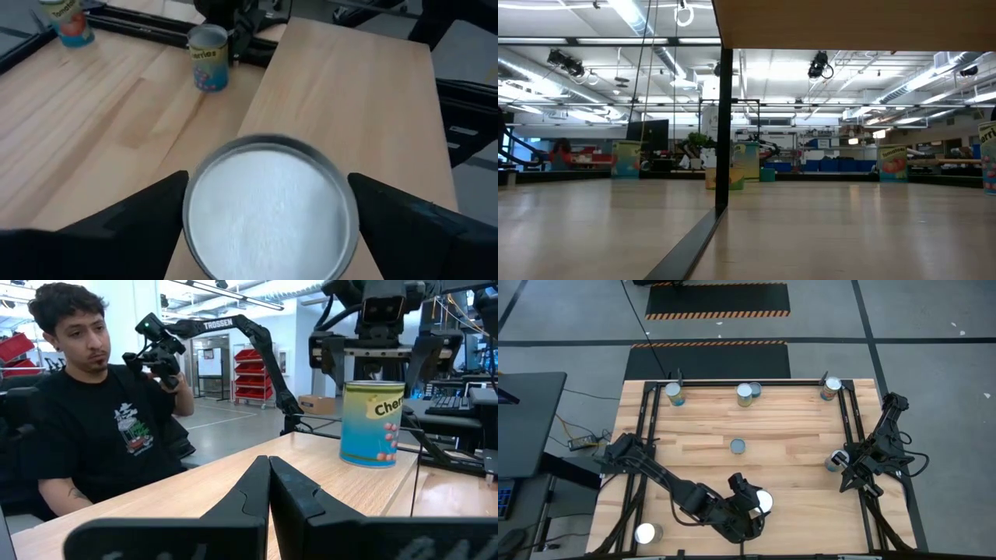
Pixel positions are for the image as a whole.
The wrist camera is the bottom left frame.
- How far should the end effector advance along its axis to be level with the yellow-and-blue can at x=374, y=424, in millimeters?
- 164 mm
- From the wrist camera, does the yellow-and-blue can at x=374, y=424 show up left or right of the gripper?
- right
